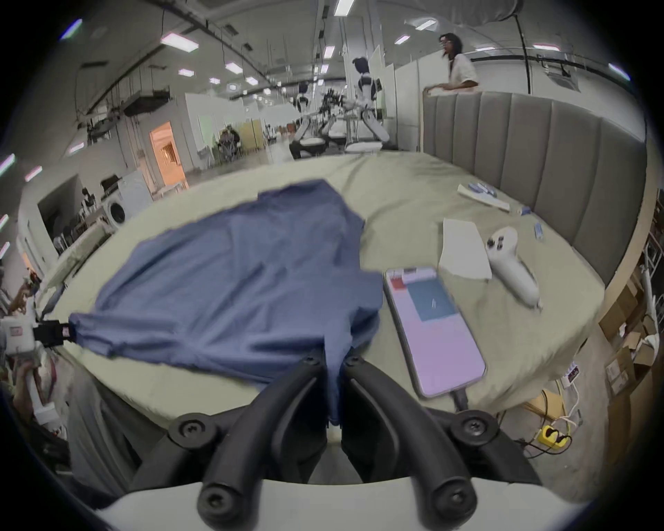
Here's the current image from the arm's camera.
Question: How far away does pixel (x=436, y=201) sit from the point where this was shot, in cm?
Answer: It's about 40 cm away.

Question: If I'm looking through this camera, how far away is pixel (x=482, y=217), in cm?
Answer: Roughly 33 cm.

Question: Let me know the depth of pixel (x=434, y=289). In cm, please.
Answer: 21 cm from the camera.

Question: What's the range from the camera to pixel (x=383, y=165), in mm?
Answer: Somewhere near 687 mm.

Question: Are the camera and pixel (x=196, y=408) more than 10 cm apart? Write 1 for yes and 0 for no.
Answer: 1

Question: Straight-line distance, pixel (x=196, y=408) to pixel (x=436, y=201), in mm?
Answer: Around 541 mm.

